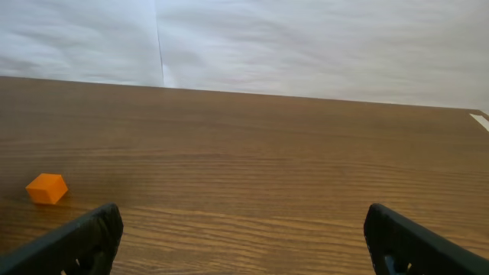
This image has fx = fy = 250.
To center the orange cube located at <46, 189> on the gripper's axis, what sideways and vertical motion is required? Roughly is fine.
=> Left 0.24 metres and down 0.12 metres
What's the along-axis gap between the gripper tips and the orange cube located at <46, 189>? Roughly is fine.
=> About 0.16 metres
